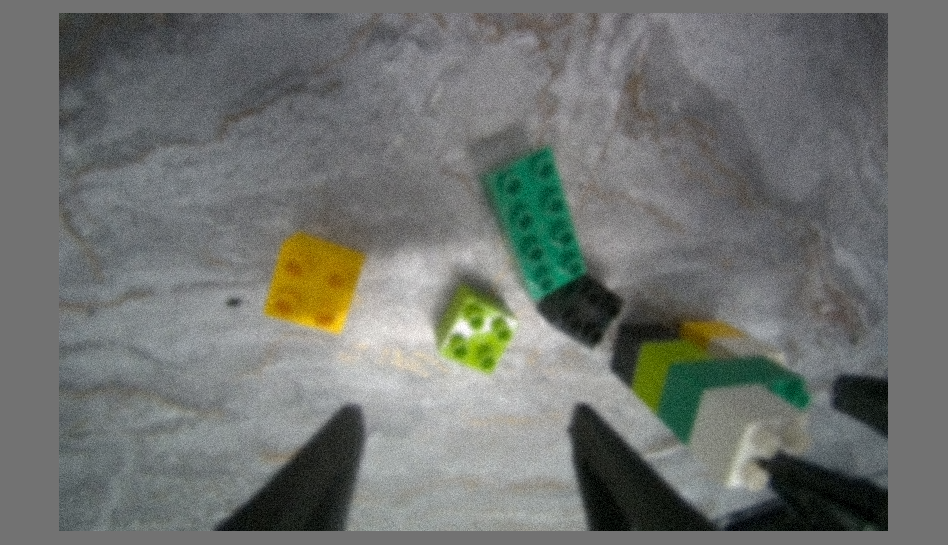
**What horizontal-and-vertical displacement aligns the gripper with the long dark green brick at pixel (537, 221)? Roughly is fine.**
3 cm to the right / 4 cm up

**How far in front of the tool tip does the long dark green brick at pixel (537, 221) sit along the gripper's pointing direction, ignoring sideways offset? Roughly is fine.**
7 cm

